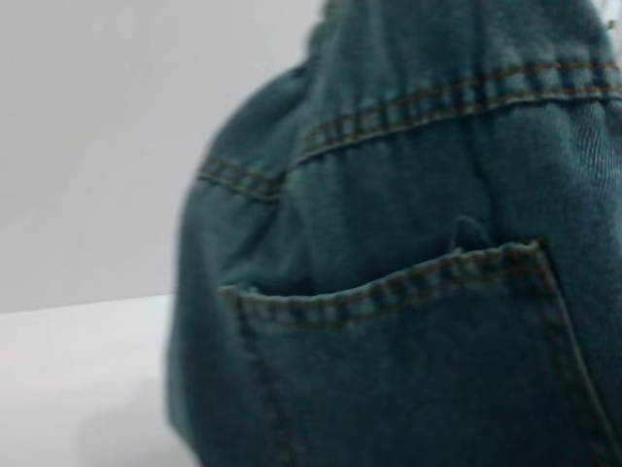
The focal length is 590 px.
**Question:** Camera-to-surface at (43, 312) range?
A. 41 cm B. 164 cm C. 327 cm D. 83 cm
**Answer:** A. 41 cm

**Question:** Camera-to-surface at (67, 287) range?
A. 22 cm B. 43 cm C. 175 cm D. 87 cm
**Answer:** B. 43 cm

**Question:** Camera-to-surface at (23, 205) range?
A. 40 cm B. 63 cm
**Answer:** A. 40 cm

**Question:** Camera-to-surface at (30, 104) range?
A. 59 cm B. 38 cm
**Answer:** B. 38 cm

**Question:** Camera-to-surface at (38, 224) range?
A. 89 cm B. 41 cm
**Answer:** B. 41 cm

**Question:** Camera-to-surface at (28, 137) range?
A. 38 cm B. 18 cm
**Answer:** A. 38 cm

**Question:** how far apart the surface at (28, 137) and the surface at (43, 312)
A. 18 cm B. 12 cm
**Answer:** B. 12 cm

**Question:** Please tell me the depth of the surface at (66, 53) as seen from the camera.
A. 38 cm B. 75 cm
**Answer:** A. 38 cm

